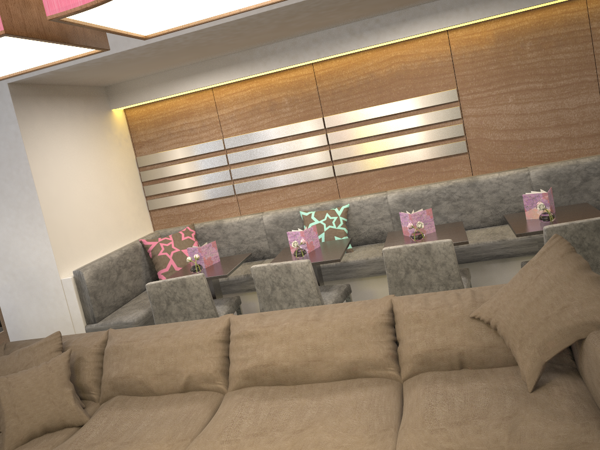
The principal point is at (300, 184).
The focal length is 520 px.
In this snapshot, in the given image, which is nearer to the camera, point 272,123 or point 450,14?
point 450,14

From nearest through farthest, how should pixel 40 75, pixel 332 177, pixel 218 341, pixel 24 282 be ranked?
pixel 218 341
pixel 40 75
pixel 24 282
pixel 332 177

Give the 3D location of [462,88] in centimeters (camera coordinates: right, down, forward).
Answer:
(125, -73, 399)

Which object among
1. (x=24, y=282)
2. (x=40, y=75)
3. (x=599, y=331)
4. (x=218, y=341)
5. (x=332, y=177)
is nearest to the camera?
(x=599, y=331)

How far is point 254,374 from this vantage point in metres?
2.31

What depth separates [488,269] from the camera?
3.70 m

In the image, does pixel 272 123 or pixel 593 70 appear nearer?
pixel 593 70

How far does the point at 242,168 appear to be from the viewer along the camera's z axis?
14.7ft

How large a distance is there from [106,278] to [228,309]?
1.03m

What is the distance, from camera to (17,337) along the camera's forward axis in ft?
12.3

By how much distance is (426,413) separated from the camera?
72.9 inches

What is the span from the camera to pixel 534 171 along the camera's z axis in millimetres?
3797

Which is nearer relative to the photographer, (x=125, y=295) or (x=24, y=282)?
(x=24, y=282)

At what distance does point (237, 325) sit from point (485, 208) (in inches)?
90.1

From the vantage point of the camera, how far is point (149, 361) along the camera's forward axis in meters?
2.45

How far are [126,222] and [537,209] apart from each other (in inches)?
126

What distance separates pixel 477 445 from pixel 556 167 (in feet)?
8.65

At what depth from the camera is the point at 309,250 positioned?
3518 millimetres

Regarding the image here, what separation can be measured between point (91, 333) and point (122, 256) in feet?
3.90

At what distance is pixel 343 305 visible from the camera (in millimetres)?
2472

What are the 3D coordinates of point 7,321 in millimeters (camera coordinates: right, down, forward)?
(-2118, 992, 3748)

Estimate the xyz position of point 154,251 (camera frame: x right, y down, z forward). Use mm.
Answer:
(-1181, 549, 4218)

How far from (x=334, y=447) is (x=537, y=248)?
230cm
